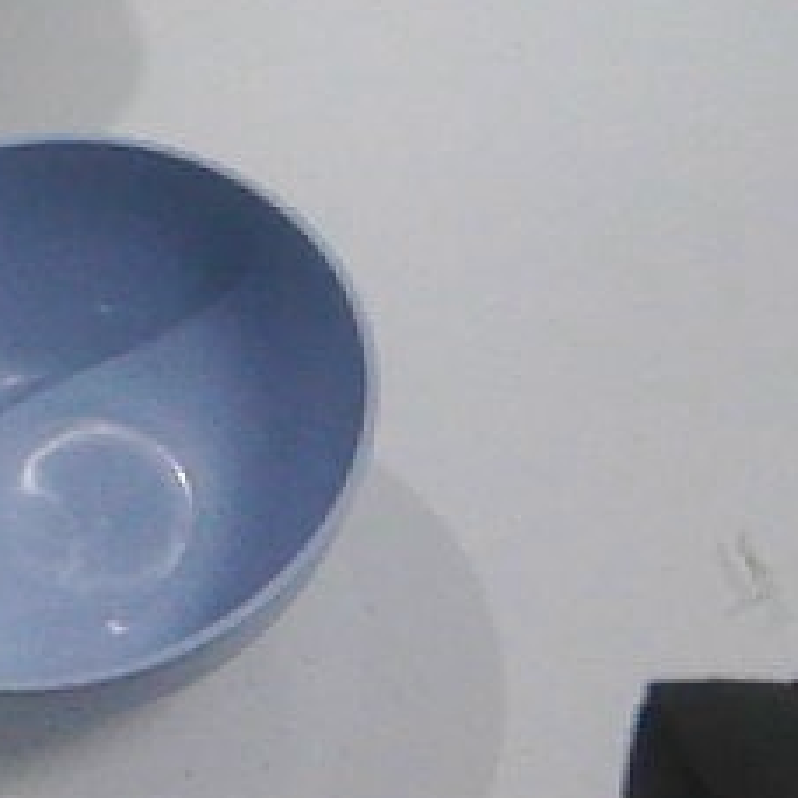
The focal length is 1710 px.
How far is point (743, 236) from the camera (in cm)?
42.0
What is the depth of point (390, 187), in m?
0.437
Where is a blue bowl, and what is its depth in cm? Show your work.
Location: (40, 407)
Opposite edges: (40, 145), (40, 691)
Apparent span = 691 - 145 = 546 px
True span ~ 11.9 cm
Distance = focal length * true span / apparent span = 1710 * 11.9 / 546 = 37.3 cm
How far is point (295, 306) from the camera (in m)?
0.365
